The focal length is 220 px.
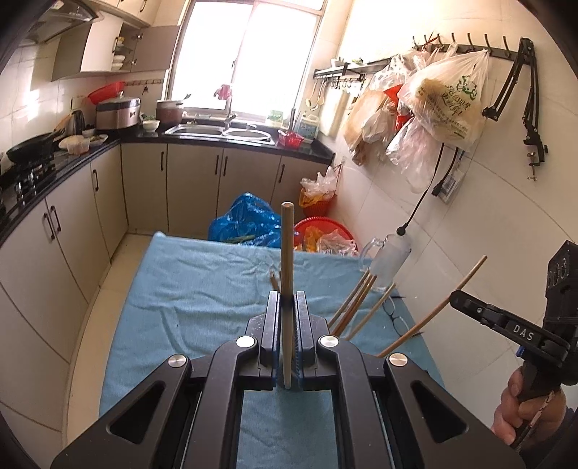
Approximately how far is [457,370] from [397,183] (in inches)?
28.59

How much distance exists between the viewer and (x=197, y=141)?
1173mm

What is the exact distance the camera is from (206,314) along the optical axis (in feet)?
1.31

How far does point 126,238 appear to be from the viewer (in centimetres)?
140.0

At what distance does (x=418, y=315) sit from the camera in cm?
63.9

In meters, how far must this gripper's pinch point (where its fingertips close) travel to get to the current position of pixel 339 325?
0.21

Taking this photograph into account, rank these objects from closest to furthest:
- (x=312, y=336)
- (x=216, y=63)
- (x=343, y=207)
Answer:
(x=312, y=336) < (x=343, y=207) < (x=216, y=63)

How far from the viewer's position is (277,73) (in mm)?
1476

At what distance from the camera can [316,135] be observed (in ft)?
5.44

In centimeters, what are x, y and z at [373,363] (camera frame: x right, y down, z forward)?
(3.2, 4.6, 6.9)

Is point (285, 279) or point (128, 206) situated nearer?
point (285, 279)

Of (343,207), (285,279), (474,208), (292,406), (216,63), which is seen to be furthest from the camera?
(216,63)

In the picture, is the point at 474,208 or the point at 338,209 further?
the point at 338,209

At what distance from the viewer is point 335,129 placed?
1367 millimetres

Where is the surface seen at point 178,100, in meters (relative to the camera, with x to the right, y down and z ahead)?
(-0.798, -1.028, 1.254)

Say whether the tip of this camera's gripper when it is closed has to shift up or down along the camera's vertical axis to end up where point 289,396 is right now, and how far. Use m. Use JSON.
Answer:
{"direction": "down", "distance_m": 0.230}

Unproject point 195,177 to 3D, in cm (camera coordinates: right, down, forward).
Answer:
(-59.2, -40.7, 130.8)

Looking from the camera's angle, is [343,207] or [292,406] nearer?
[292,406]

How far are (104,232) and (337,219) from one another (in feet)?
4.82

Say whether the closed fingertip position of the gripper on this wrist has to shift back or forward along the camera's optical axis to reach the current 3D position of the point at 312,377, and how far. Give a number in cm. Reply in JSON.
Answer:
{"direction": "back", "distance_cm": 6.5}

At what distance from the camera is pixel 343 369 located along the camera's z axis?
0.06 metres

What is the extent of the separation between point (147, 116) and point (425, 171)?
6.043 feet

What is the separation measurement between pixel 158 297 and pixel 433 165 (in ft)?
2.82

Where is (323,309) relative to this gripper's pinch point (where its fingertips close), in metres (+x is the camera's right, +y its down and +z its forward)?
(0.082, 0.124, 0.357)

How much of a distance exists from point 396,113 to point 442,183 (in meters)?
0.34

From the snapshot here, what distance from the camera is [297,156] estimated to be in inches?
53.32

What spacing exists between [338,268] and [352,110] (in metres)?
0.90
